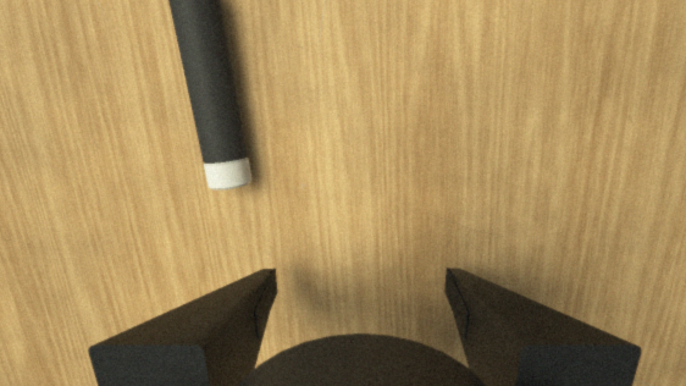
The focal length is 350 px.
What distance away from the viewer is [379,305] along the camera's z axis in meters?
0.161

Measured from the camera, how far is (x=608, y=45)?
123 millimetres

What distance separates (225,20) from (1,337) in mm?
199

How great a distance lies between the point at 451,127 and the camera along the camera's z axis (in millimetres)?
136

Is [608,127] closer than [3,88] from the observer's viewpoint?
Yes

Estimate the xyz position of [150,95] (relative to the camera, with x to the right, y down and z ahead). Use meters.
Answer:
(-0.077, -0.039, 0.145)

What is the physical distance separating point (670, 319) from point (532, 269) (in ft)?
0.212

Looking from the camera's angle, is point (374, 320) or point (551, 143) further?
point (374, 320)

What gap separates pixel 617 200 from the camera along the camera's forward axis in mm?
137

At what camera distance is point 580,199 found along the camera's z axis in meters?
0.139

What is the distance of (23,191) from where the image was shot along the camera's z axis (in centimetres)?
16.3

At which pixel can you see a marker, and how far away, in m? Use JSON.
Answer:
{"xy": [209, 80], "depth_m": 0.125}

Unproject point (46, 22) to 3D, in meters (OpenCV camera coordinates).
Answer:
(-0.115, -0.066, 0.141)

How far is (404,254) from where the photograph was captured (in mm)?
153

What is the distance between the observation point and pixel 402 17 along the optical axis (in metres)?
0.128

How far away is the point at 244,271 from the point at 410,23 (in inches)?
4.92

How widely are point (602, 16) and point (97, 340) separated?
262mm
